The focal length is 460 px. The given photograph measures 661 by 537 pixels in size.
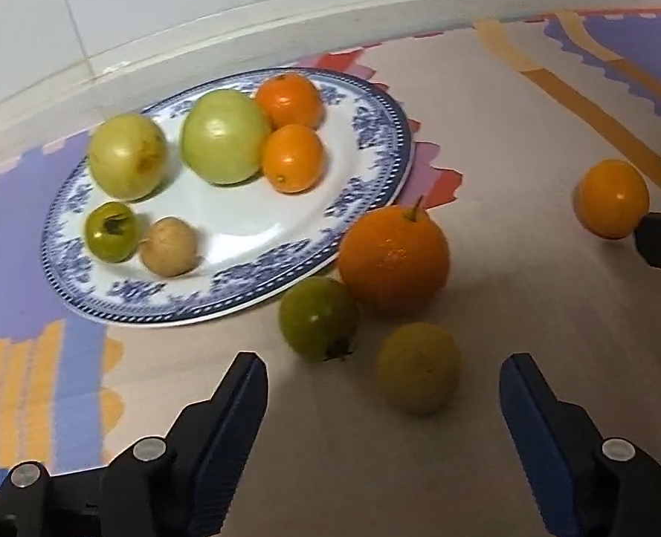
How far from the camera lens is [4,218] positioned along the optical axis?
0.903 feet

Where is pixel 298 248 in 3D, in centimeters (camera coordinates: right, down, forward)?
(-1.3, -0.8, 18.8)

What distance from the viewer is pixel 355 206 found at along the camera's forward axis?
0.198m

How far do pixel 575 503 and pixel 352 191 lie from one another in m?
0.167

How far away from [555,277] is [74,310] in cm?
20.7

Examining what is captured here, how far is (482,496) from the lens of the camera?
121 mm

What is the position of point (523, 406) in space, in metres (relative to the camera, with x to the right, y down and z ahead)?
(0.040, 0.030, 0.088)

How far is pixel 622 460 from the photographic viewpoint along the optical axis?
0.209 ft

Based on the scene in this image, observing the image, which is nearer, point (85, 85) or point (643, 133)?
point (643, 133)

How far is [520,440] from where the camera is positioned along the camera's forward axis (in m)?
0.089

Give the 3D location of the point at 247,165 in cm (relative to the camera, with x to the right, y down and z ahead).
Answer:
(-4.2, -5.1, 22.3)

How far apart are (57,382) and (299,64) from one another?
268 mm

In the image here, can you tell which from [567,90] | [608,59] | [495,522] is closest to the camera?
[495,522]

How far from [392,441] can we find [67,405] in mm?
135

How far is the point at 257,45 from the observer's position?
1.020 feet

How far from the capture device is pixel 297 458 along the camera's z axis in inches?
5.51

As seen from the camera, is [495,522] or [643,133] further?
[643,133]

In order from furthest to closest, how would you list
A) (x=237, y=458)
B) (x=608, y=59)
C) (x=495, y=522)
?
1. (x=608, y=59)
2. (x=495, y=522)
3. (x=237, y=458)

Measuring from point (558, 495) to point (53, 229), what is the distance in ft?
0.874

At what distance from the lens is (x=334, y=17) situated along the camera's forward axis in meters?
0.308

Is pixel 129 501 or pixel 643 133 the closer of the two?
pixel 129 501

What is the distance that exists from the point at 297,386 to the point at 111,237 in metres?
0.117

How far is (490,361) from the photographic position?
151 mm
